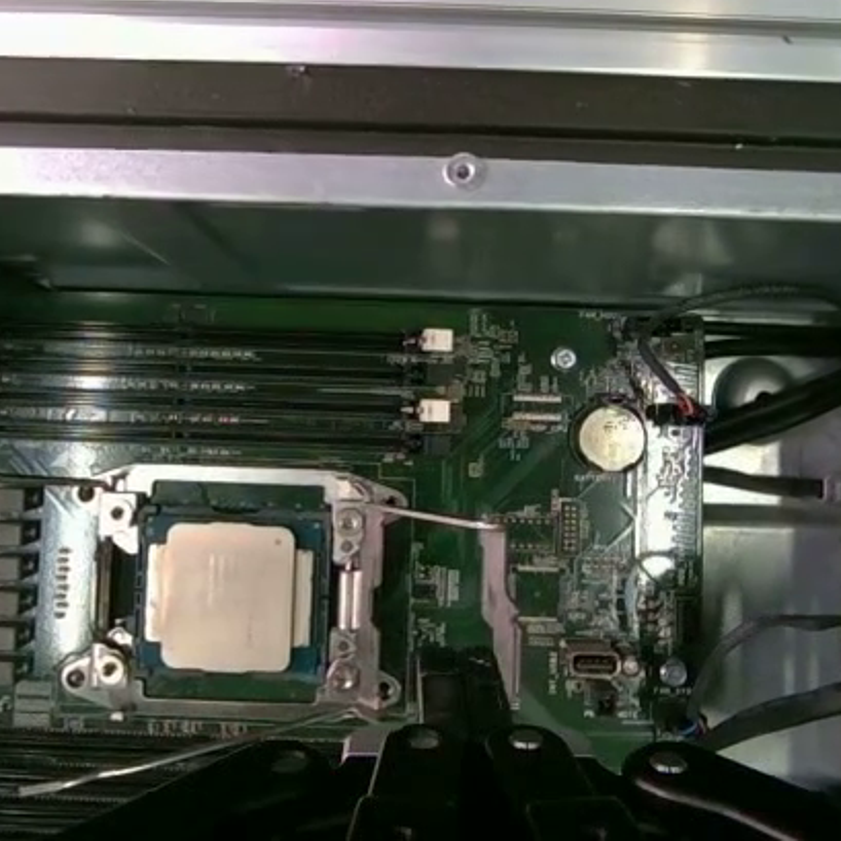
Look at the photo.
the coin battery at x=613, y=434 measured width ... 2.2 centimetres
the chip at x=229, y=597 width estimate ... 4.3 centimetres
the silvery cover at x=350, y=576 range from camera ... 24.0 centimetres
